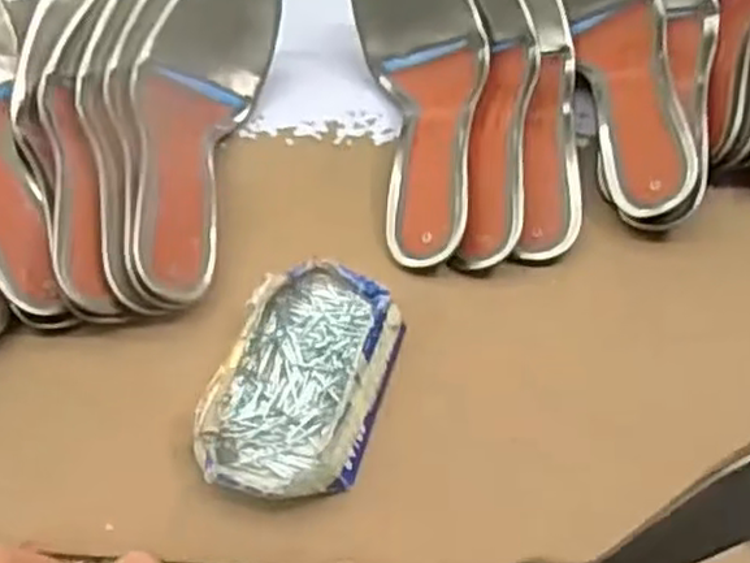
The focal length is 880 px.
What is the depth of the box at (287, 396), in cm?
43.9
